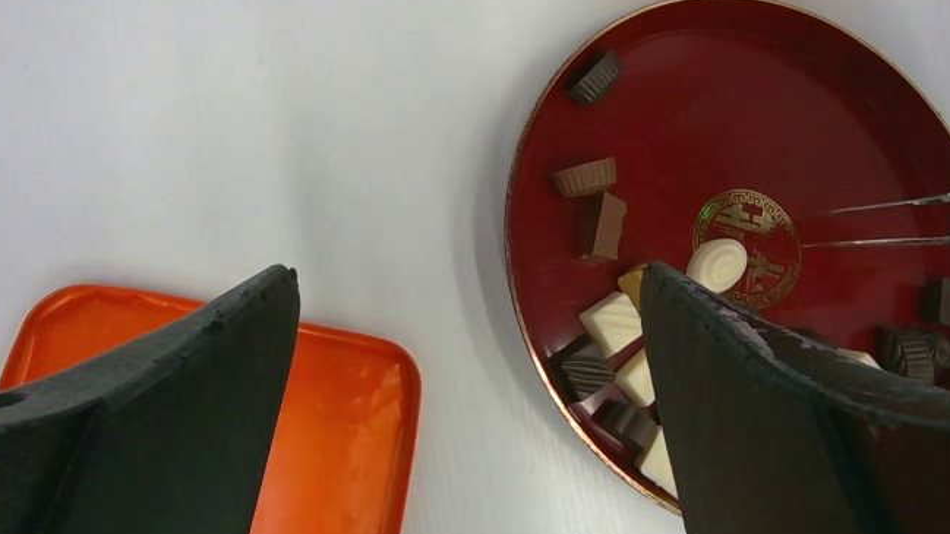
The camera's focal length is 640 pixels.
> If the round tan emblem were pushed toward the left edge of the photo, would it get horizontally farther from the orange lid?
no
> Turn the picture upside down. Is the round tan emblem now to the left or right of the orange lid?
left
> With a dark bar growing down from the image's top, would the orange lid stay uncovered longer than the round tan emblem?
yes
